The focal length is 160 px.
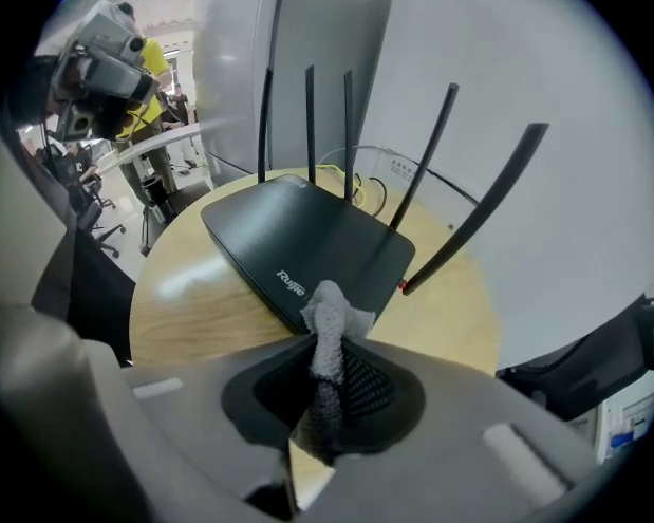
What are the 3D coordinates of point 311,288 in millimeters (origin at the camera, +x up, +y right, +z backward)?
(-23, -13, -133)

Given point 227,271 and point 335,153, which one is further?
point 335,153

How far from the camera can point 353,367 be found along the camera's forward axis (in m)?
0.080

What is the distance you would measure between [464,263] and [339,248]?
0.896 ft

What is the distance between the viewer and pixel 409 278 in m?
0.217

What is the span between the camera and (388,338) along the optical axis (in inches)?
6.22

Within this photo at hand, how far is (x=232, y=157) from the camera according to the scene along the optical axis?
42.2 cm

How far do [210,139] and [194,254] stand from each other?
0.616 meters

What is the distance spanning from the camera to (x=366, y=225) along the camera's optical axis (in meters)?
0.198

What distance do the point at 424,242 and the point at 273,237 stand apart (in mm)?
266

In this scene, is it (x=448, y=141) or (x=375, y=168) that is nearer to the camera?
(x=448, y=141)

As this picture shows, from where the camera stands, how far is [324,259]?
0.155m

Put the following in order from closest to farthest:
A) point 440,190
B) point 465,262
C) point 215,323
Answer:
point 215,323, point 465,262, point 440,190

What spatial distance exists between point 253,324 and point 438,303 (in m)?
0.236

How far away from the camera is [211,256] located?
0.187 m

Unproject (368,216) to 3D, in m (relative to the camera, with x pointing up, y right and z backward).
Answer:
(0.063, 0.057, -0.212)

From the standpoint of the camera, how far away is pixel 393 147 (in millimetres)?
372

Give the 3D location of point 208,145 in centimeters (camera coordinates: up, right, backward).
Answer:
(49.4, -50.5, -49.1)

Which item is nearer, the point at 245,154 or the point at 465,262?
the point at 465,262

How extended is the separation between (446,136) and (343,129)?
42.4cm

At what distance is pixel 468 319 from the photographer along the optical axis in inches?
7.11

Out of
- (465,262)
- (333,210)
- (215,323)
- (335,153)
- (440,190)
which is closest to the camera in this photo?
(215,323)
